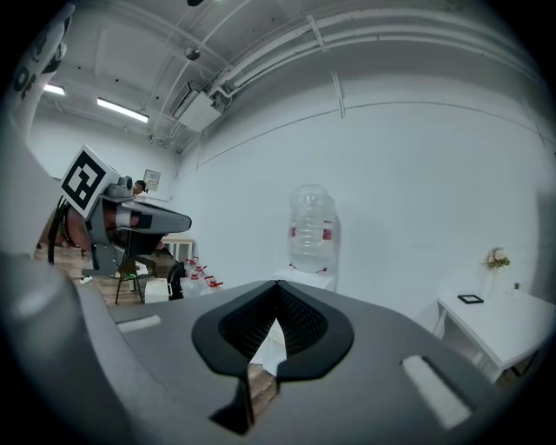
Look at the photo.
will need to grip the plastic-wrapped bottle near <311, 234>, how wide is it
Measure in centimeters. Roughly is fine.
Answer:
24 cm
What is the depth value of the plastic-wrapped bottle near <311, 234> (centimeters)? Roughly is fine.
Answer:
The camera is 66 cm from the plastic-wrapped bottle near <311, 234>.
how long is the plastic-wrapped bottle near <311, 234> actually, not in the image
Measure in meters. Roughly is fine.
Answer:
Estimated 0.48 m.
